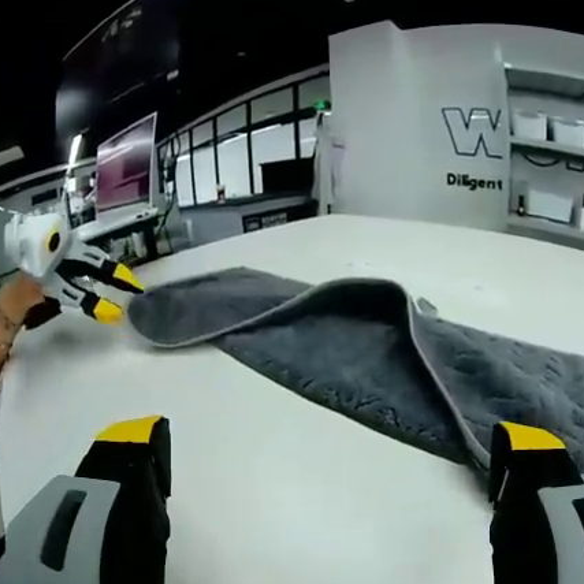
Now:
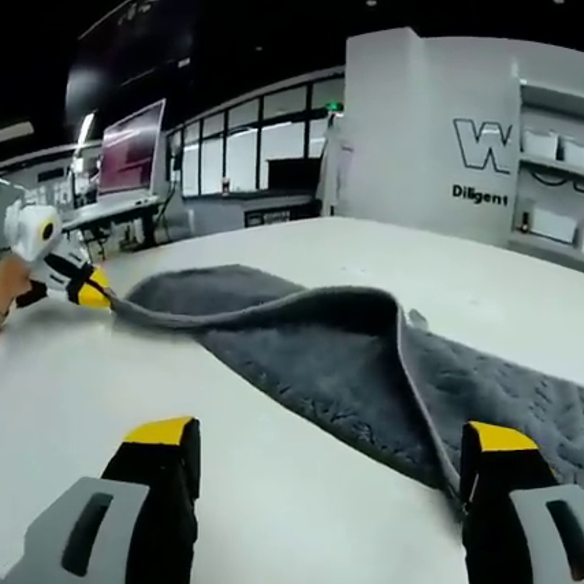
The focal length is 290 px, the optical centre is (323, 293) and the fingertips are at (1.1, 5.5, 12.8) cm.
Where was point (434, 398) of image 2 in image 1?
[452, 380]
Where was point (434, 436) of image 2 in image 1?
[455, 414]
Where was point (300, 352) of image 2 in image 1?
[317, 346]
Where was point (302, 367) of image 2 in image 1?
[321, 360]
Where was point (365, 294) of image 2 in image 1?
[375, 285]
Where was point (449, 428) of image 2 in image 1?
[469, 405]
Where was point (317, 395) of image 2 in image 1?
[341, 386]
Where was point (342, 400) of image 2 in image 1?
[364, 387]
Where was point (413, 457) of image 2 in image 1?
[438, 435]
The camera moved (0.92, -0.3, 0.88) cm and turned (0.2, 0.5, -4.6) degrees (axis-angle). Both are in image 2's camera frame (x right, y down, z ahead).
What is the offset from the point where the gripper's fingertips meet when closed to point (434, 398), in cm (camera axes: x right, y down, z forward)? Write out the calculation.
In image 1: (452, 380)
Lens distortion: too large to triangulate
Depth ≈ 18.9 cm
Right of the camera ≈ 8.0 cm
Down from the camera ≈ 7.6 cm
Offset = (right, down, depth) − fingertips = (8.0, 7.6, 18.9) − (1.1, 5.5, 12.8) = (6.9, 2.1, 6.1) cm
Would closing now pinch that exact spot? no
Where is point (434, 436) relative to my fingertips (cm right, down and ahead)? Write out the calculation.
In image 1: (455, 414)
Lens distortion: too large to triangulate
Depth ≈ 15.1 cm
Right of the camera ≈ 6.7 cm
Down from the camera ≈ 8.7 cm
Offset = (right, down, depth) − fingertips = (6.7, 8.7, 15.1) − (1.1, 5.5, 12.8) = (5.6, 3.2, 2.3) cm
Would closing now pinch that exact spot? no
